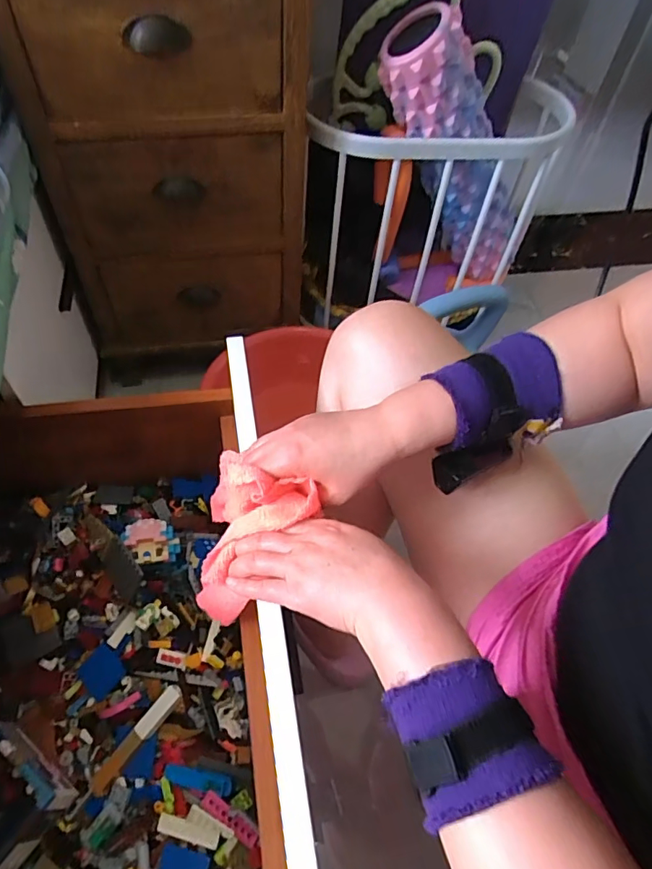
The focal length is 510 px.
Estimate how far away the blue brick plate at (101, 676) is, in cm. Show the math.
Edges: (119, 654), (84, 689)
True size ≈ 5.8 cm
Apparent size = √((119 - 84)² + (689 - 654)²) = 49 px
Distance = focal length × true size / apparent size = 510 × 5.8 / 49 = 60.4 cm
